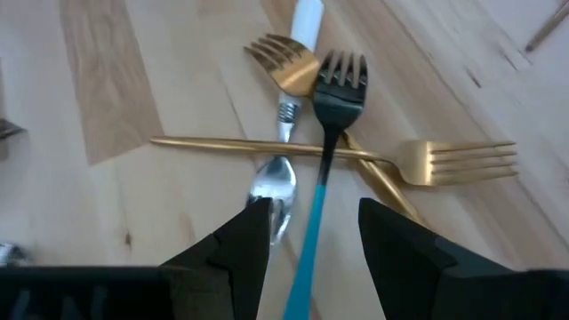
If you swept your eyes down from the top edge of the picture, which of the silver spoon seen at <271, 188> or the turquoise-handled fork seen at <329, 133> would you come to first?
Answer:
the turquoise-handled fork
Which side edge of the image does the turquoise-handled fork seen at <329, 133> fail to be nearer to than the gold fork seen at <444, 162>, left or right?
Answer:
right
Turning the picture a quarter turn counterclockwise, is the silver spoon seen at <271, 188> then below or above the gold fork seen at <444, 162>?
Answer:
below
